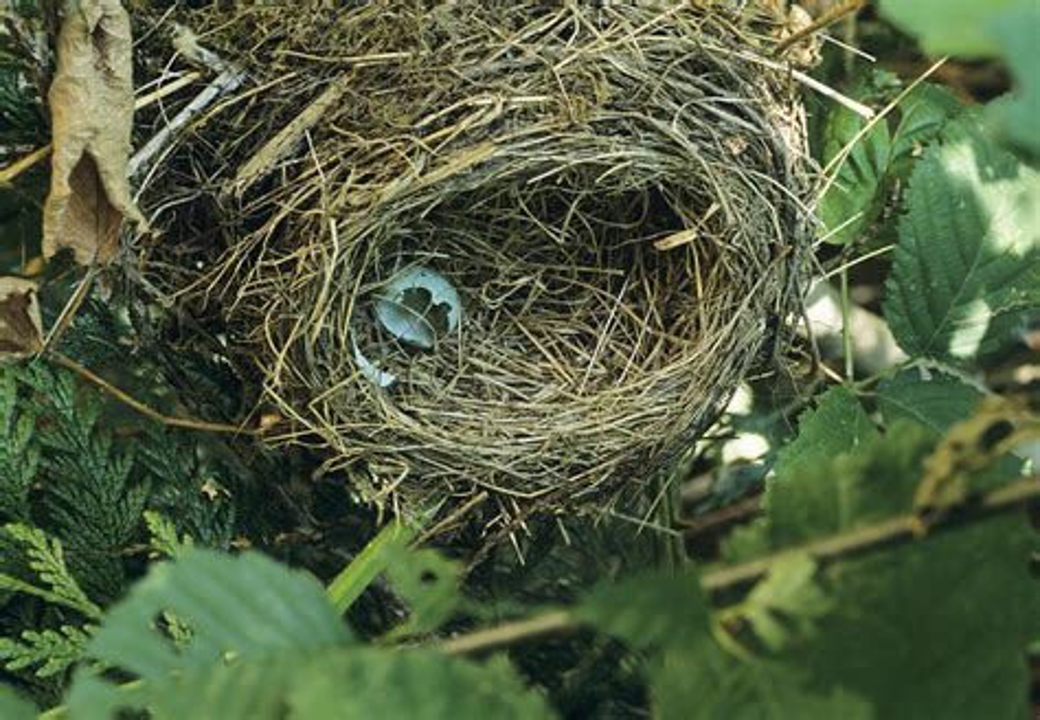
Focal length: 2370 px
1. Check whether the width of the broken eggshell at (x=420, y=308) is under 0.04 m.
yes
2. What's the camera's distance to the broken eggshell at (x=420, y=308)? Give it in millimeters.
612 mm
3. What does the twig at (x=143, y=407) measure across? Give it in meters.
0.002 m
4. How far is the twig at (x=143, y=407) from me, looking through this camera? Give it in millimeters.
586 mm
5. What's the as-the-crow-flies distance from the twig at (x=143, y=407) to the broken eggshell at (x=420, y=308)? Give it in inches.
3.0 in
